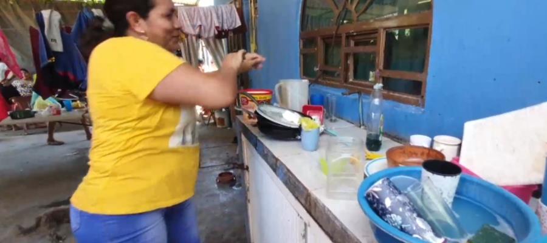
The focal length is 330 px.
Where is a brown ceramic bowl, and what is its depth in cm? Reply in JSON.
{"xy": [411, 155], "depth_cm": 119.9}
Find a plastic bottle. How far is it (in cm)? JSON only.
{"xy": [375, 120], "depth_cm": 151.4}
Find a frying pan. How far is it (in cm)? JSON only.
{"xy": [276, 120], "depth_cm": 159.4}
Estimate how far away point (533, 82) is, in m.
1.111
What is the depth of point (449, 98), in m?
1.338
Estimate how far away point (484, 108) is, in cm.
123.4
